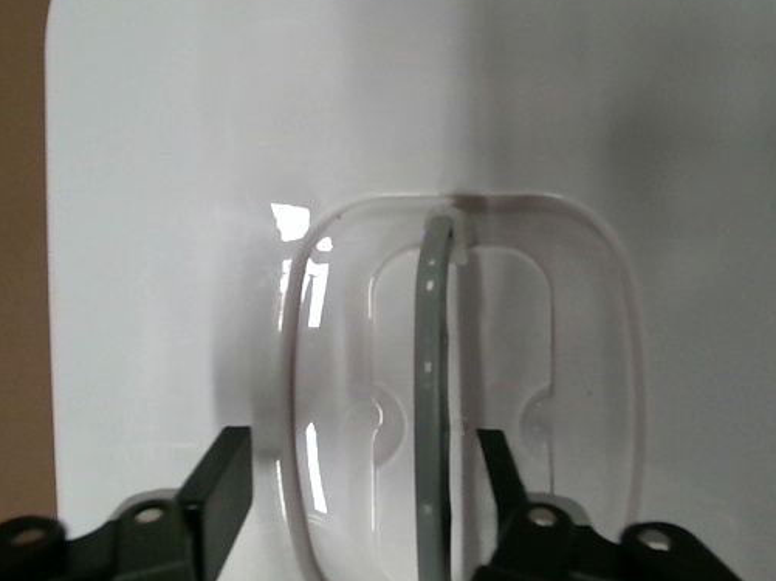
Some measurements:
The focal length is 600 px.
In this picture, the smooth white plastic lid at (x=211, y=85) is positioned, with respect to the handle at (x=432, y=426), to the left.
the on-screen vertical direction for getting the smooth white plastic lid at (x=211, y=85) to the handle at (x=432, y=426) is down
